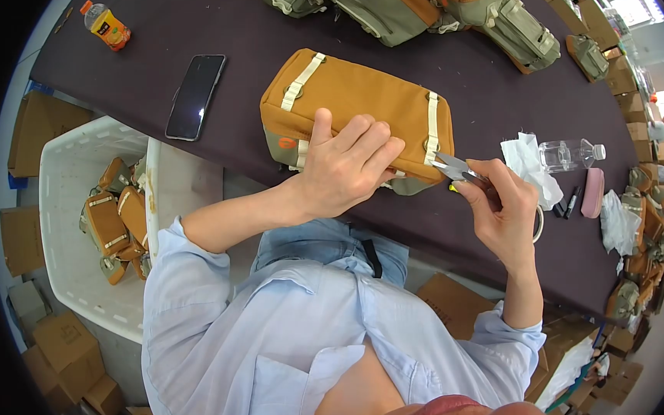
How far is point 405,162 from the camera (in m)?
0.222

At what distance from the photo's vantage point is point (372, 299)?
26.4 centimetres

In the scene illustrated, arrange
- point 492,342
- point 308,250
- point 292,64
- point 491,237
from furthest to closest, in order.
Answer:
1. point 308,250
2. point 492,342
3. point 292,64
4. point 491,237

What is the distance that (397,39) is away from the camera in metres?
0.302

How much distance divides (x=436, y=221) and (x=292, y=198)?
0.253 metres

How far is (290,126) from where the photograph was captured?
0.215 metres

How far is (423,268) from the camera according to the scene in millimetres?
1169

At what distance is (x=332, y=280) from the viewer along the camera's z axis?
0.889 feet

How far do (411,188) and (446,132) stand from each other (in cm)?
8.6

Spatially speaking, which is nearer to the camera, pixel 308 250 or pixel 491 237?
pixel 491 237

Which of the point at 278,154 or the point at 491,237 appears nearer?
the point at 491,237

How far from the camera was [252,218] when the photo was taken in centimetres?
26.6

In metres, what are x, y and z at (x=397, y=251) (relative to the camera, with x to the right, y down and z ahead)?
(0.167, 0.114, 0.587)

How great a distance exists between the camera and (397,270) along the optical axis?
557 millimetres

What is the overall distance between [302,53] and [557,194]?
1.845 ft

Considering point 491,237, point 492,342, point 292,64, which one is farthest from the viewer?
point 492,342

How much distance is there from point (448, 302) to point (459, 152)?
0.802 meters

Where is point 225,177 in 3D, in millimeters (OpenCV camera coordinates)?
(-515, -143, 1054)

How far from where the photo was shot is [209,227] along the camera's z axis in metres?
0.269

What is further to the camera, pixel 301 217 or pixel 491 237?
pixel 301 217

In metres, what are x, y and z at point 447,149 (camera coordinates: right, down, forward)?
(0.120, -0.060, 0.221)

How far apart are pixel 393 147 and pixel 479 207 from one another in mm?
105

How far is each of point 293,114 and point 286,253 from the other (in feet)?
1.101
